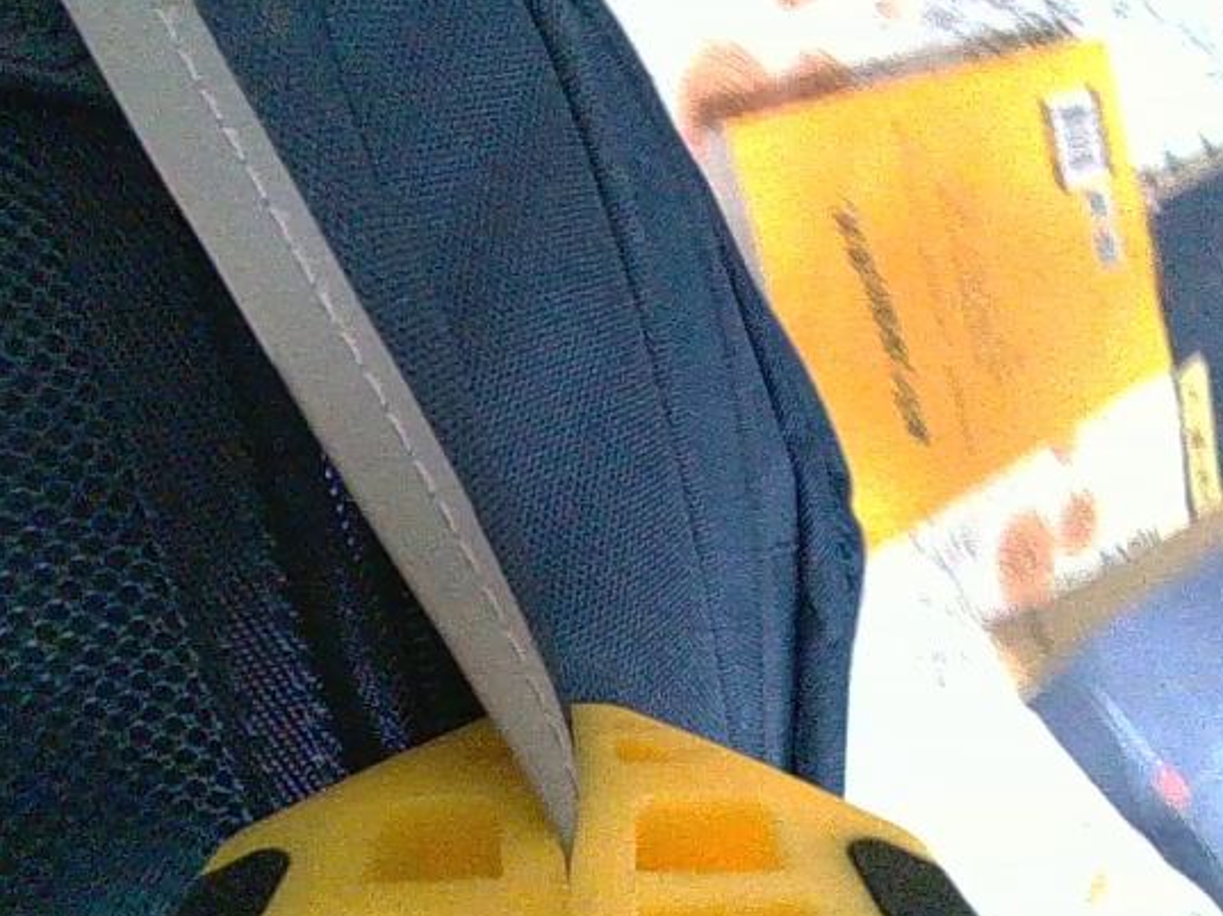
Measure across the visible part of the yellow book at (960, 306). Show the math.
Real span: about 14.0 cm
Opposite edges: (904, 78), (1001, 468)
Apparent span = sqrt((1001 - 904)^2 + (468 - 78)^2) = 402 px
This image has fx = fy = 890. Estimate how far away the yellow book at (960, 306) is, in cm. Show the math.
Depth = focal length * real span / apparent span = 890 * 14.0 / 402 = 31.0 cm
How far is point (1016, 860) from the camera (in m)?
0.359
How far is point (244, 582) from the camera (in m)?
0.099
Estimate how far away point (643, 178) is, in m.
0.136
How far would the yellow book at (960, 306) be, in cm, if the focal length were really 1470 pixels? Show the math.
Depth = focal length * real span / apparent span = 1470 * 14.0 / 402 = 51.2 cm
